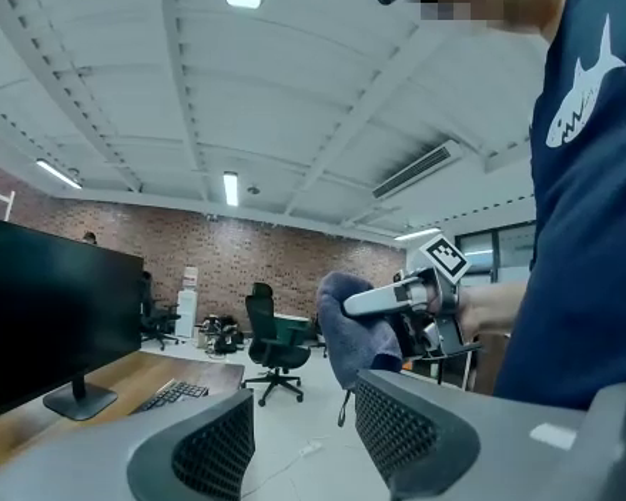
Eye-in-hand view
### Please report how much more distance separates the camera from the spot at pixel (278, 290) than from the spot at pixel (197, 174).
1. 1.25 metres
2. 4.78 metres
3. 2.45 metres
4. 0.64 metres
1

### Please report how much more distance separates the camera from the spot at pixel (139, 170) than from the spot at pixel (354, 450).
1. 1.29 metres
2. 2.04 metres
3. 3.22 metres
2

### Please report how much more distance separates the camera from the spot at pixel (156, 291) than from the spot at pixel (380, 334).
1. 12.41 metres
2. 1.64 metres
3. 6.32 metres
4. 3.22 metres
4

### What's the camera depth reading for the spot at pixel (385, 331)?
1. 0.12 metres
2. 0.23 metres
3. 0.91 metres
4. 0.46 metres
2

